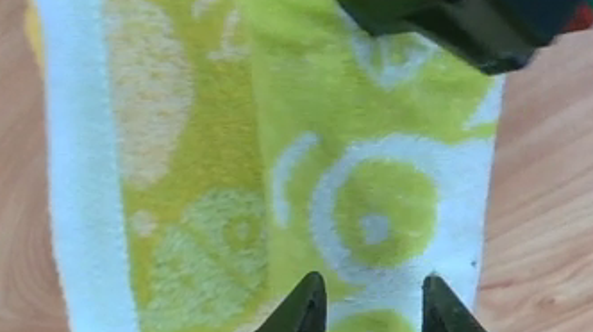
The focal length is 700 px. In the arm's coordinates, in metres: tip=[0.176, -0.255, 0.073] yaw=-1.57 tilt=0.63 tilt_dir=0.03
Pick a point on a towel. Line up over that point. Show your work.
Towel: pixel (245, 143)
Going straight down, the gripper lands at: (374, 283)
Offset right in the image ≈ -0.035 m
Offset up in the image ≈ 0.028 m
Image right, in the arm's axes = (cos(yaw), sin(yaw)) = (cos(-1.57), sin(-1.57)) = (0.001, -1.000)
Image up, in the arm's axes = (-sin(yaw), cos(yaw)) = (1.000, 0.001)
Move = offset right · image right + offset up · image up = -0.035 · (0.001, -1.000) + 0.028 · (1.000, 0.001) = (0.028, 0.035) m
New position = tip + move = (0.176, -0.255) + (0.028, 0.035) = (0.204, -0.220) m
Length of the move = √(0.028² + 0.035²) = 0.045 m
Already lined up (within 0.02 m)? 0.045 ≥ 0.02, so no
